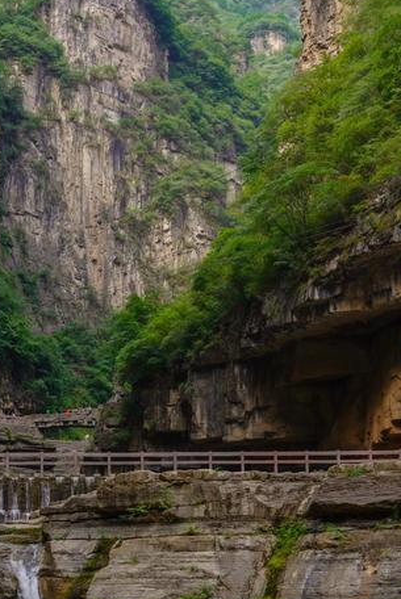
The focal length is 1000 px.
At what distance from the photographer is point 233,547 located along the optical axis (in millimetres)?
24736

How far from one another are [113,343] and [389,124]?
39499 millimetres

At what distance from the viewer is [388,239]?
30963 millimetres

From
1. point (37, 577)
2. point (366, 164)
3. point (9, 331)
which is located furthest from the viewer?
point (9, 331)

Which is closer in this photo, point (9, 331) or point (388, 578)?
point (388, 578)

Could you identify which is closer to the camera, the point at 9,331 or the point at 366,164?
the point at 366,164

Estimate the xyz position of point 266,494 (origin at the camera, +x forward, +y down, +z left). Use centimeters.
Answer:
(2562, 495, -166)

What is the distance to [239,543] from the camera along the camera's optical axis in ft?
81.4

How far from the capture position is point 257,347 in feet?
129

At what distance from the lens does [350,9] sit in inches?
2214

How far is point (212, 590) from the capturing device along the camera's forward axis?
23.7 metres

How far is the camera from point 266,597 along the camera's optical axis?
23.6 metres

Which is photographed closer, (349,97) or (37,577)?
(37,577)

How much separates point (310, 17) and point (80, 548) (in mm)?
43238

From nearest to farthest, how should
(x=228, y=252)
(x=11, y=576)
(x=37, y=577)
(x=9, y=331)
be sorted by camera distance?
(x=11, y=576), (x=37, y=577), (x=228, y=252), (x=9, y=331)

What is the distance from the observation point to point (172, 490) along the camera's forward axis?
26.0 metres

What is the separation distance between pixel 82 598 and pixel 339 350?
16399mm

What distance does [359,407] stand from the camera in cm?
3652

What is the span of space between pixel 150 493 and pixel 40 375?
171 feet

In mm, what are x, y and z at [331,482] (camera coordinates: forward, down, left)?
(24340, 4411, -3160)

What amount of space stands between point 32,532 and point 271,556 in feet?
23.1

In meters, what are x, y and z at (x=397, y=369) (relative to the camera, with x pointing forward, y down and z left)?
(33.30, 2.31, -6.48)

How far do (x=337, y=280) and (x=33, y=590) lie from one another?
14505 mm
